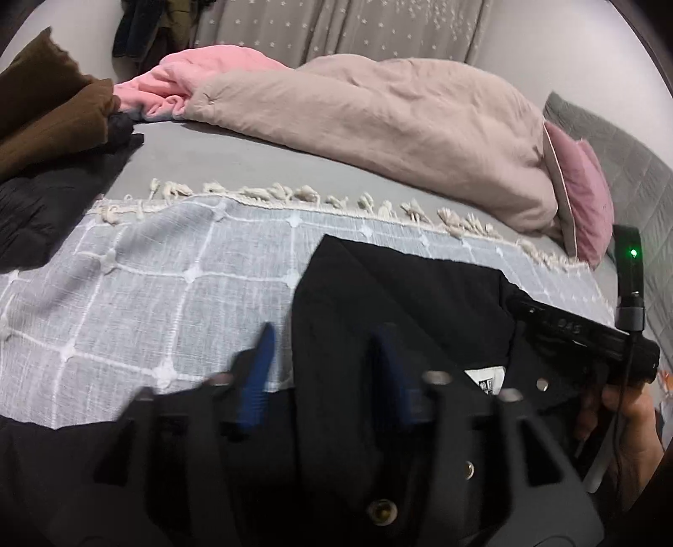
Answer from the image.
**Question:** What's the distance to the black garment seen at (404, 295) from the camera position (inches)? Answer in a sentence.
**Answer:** The depth of the black garment seen at (404, 295) is 6.7 inches.

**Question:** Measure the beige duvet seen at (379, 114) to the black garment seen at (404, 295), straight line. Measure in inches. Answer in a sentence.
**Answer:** Going straight from the beige duvet seen at (379, 114) to the black garment seen at (404, 295) covers 12.5 inches.

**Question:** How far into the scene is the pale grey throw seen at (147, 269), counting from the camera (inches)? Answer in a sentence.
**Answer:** The distance from the camera to the pale grey throw seen at (147, 269) is 5.5 inches.

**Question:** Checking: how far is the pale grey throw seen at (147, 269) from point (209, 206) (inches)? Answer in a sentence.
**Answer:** Measured point to point, the pale grey throw seen at (147, 269) and point (209, 206) are 3.2 inches apart.

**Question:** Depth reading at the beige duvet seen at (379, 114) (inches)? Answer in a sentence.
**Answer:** The beige duvet seen at (379, 114) is at a depth of 13.8 inches.

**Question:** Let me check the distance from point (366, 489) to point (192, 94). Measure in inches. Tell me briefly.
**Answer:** The straight-line distance between point (366, 489) and point (192, 94) is 20.8 inches.

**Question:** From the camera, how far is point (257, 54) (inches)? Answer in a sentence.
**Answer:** Seen from the camera, point (257, 54) lies at a depth of 23.9 inches.

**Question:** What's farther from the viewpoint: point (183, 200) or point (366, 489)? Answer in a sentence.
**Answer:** Given point (183, 200) and point (366, 489), the farther one from the lens is point (183, 200).

